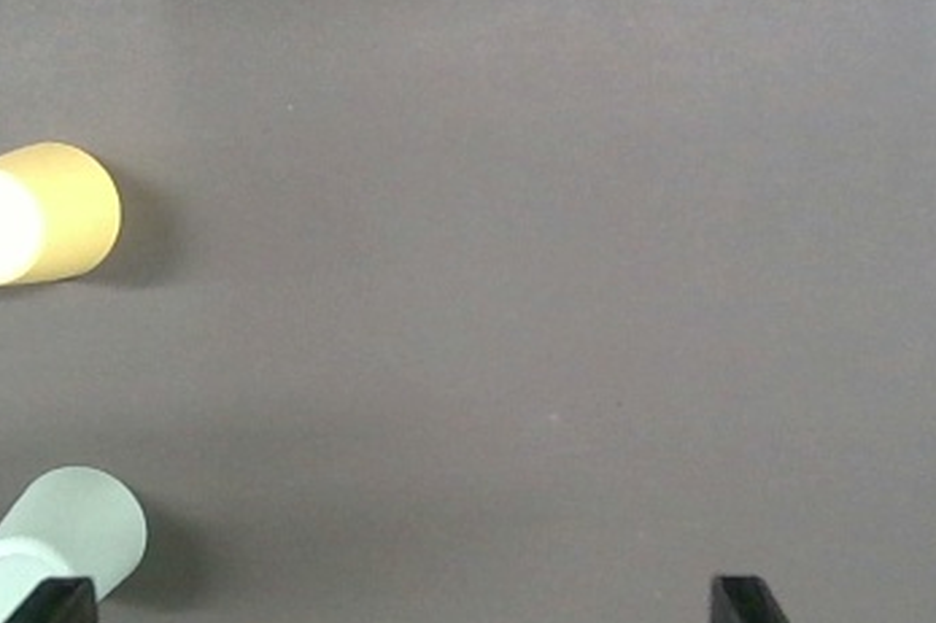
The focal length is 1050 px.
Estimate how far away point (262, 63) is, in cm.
56.9
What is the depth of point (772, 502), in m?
0.604
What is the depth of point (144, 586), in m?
0.606
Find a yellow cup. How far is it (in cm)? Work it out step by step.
Pixel: (22, 217)
Opposite edges: (15, 152), (31, 280)
Span in the image = √((31 − 15)² + (280 − 152)²) = 129 px
Physical span ≈ 6.5 cm
Distance from the camera = focal length × physical span ÷ span in the image = 1050 × 6.5 ÷ 129 = 52.9 cm
